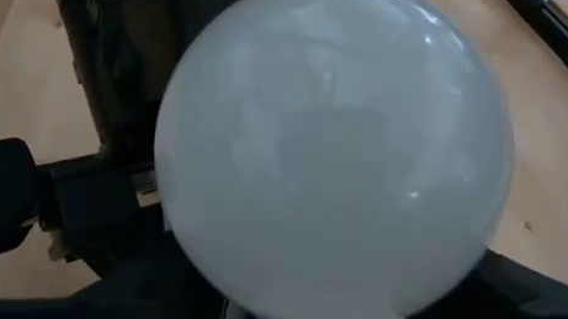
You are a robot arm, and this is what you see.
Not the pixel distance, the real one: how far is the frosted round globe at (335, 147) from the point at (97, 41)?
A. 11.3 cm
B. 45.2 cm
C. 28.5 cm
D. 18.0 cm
A. 11.3 cm

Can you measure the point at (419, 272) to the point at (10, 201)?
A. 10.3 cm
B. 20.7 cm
A. 10.3 cm

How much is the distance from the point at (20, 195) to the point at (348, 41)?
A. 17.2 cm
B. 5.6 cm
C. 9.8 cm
C. 9.8 cm

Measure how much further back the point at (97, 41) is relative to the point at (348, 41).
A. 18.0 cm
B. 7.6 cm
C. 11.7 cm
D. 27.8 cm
B. 7.6 cm

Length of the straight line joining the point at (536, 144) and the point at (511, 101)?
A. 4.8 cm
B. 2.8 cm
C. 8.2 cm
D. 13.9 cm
A. 4.8 cm

